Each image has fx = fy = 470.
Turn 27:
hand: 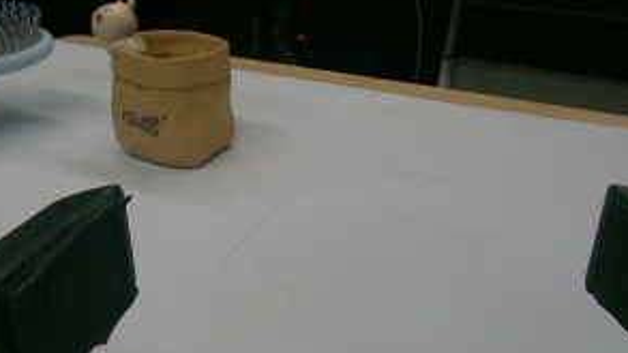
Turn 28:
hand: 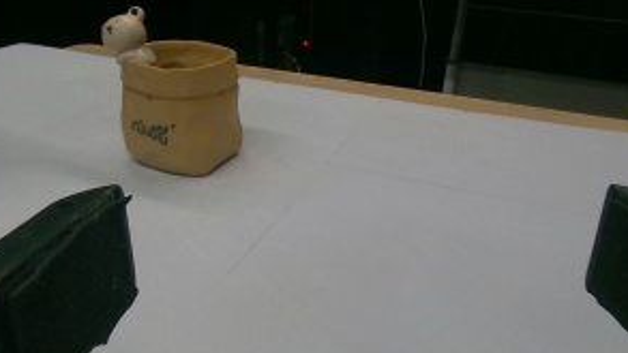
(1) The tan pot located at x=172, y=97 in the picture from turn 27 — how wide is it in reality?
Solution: 7.8 cm
